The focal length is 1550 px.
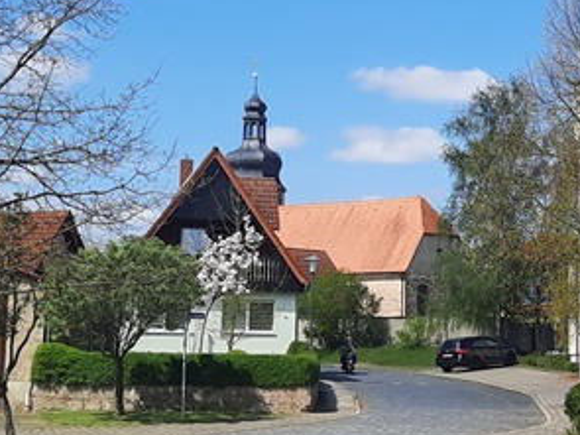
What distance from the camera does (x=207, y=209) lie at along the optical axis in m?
47.3

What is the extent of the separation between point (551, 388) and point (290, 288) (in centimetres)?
904

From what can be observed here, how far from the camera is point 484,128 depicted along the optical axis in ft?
198

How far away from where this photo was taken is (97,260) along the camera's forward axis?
29.3 m

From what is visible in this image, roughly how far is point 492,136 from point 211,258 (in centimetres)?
1963

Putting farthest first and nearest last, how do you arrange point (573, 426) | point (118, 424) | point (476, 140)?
point (476, 140) > point (118, 424) > point (573, 426)

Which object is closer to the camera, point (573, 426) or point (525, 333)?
point (573, 426)

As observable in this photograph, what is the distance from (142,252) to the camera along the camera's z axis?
104 feet

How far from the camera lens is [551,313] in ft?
86.1

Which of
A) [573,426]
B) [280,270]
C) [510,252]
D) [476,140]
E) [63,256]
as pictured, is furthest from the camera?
[476,140]

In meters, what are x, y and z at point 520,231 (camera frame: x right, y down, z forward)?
(5.72, 0.35, 38.32)

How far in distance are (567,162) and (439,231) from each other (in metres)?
38.2

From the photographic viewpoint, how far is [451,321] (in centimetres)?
6331

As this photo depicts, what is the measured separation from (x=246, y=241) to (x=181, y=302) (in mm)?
10887

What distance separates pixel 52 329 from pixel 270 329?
14632mm

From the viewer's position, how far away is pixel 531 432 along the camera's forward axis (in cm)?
2768

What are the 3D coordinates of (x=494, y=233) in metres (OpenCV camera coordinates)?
(6.61, 0.51, 49.92)

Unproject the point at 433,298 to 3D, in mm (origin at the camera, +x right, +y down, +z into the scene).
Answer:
(6020, 3377, 64903)

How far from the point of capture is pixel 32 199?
16.3m

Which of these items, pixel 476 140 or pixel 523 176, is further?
pixel 476 140

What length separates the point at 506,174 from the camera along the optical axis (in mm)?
27023

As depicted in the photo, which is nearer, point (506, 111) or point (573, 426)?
point (573, 426)

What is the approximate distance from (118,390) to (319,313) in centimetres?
3644
